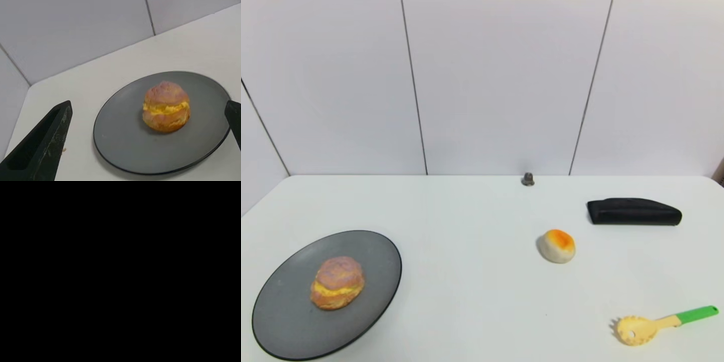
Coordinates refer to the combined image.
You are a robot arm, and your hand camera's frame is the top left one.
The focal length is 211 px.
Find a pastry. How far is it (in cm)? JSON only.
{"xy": [166, 106], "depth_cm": 29.0}
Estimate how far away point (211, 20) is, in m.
0.550
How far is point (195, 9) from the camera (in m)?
0.573
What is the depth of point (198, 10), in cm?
57.4
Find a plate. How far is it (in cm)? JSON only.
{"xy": [125, 146], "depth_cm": 32.4}
